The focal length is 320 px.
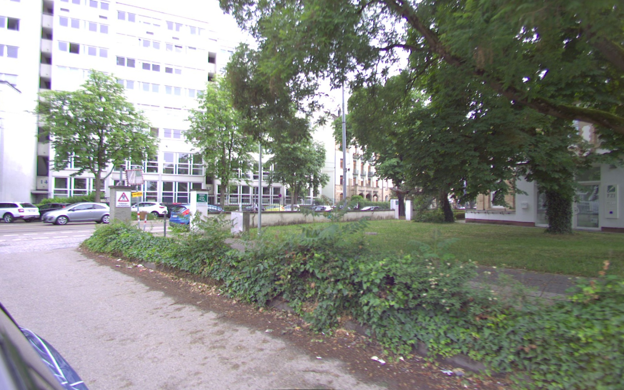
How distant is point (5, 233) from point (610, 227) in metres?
29.4

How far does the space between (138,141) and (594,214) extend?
32.3 m

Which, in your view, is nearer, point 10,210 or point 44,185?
point 10,210

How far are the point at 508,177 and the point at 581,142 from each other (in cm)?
259

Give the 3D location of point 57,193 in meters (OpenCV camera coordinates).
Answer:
(-29.26, -0.02, 38.00)

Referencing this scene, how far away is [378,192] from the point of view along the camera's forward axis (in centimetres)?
7466

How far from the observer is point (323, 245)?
9428mm

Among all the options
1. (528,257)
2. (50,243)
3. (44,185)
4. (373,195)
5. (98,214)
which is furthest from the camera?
(373,195)

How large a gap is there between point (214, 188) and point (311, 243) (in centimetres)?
4077

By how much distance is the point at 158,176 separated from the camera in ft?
137

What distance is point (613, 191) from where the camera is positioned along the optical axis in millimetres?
15616

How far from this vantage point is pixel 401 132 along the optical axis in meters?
13.1

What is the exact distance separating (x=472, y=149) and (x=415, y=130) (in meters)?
2.09

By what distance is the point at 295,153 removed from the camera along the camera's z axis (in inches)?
896

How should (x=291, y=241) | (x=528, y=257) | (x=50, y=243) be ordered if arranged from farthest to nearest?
1. (x=50, y=243)
2. (x=291, y=241)
3. (x=528, y=257)

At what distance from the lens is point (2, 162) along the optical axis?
28.9 metres

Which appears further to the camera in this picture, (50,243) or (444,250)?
(50,243)

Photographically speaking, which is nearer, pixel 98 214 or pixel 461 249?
pixel 461 249

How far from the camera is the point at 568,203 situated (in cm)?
1287

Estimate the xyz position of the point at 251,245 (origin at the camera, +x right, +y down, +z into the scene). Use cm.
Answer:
(-169, 152, 982)

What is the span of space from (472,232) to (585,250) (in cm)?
652

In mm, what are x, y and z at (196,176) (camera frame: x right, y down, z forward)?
(-14836, -2291, 43605)

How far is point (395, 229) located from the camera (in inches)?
618
